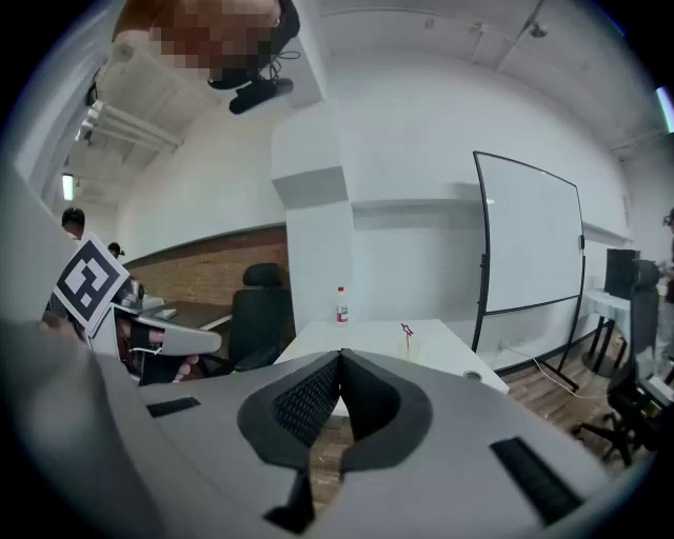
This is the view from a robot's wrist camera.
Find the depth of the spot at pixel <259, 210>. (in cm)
That's 105.0 cm.
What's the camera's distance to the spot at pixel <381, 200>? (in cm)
About 85.6 cm.
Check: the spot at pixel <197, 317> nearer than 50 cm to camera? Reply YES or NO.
NO
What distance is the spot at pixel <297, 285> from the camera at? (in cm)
It's roughly 96.0 cm from the lens.
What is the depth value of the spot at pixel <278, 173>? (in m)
Approximately 0.763 m.
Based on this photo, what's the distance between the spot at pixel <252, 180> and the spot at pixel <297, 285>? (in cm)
The distance is about 89.6 cm.
